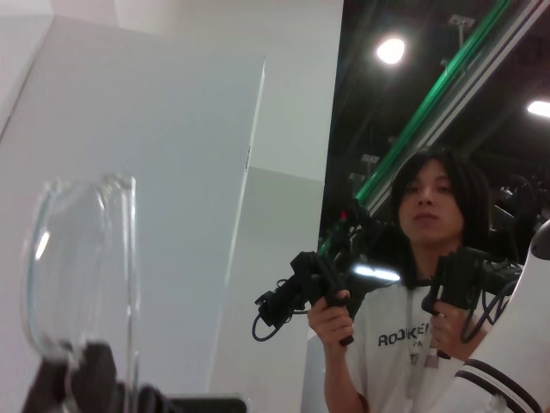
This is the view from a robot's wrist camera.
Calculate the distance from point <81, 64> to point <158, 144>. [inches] Estimated: 8.3 inches.
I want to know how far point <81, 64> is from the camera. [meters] Approximately 0.916 meters.
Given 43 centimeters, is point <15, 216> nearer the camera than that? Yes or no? No.
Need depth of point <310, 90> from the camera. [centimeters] Around 237.4 centimeters.
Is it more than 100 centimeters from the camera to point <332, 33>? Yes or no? Yes.
